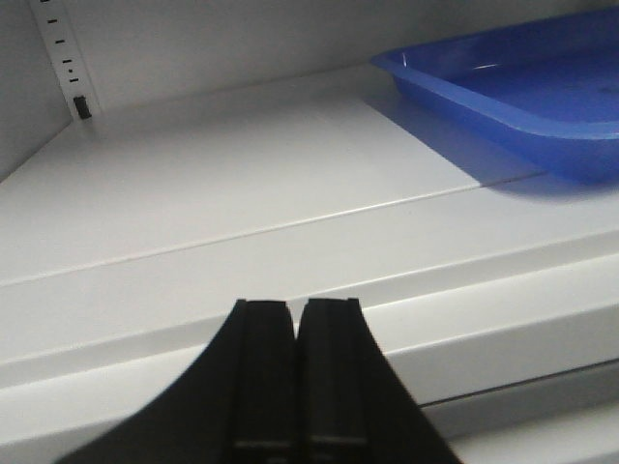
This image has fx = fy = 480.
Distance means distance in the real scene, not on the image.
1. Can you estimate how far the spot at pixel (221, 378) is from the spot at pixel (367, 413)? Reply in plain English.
As the crow flies, the spot at pixel (367, 413) to the spot at pixel (221, 378) is 25 mm.
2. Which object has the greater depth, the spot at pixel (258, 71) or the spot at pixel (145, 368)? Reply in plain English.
Checking the spot at pixel (258, 71) against the spot at pixel (145, 368), the farther from the camera turns out to be the spot at pixel (258, 71).
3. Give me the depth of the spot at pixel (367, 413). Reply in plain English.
In camera coordinates, the spot at pixel (367, 413) has a depth of 76 mm.
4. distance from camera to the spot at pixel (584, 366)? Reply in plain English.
The distance between the lens and the spot at pixel (584, 366) is 153 mm.
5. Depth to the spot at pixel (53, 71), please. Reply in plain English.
The range from the camera to the spot at pixel (53, 71) is 487 mm.
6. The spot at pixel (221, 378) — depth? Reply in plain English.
Relative to the camera, the spot at pixel (221, 378) sits at a depth of 82 mm.
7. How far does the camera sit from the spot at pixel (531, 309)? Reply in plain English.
Looking through the camera, the spot at pixel (531, 309) is about 145 mm away.
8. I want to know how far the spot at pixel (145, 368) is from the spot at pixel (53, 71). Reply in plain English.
The straight-line distance between the spot at pixel (145, 368) and the spot at pixel (53, 71) is 441 mm.
